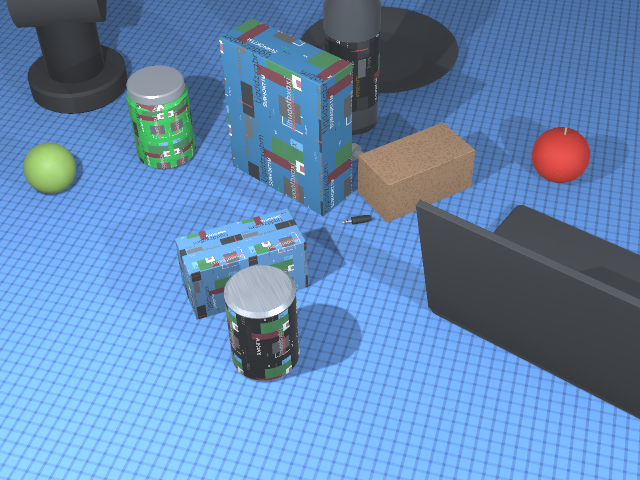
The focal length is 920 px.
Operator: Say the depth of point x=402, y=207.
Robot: 1168 mm.
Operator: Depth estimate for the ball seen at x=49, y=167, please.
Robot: 1178 mm.
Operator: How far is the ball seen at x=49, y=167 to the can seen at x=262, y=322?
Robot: 422 mm.
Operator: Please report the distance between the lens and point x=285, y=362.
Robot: 981 mm.
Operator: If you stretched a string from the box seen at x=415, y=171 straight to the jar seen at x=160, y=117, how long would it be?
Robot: 335 mm.
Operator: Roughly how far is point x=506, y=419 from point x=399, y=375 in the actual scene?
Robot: 122 mm.
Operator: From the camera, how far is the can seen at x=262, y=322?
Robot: 924 mm.
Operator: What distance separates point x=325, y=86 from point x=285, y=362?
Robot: 316 mm.
